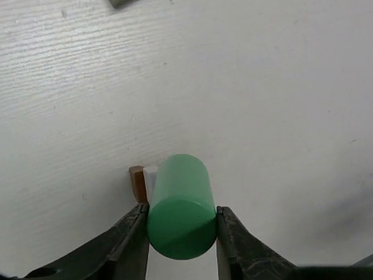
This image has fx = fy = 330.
In this image, the depth of the smooth green cylindrical block at pixel (178, 187) is roughly 13.8 centimetres.
The real-world width of the smooth green cylindrical block at pixel (178, 187) is close to 2.6 centimetres.
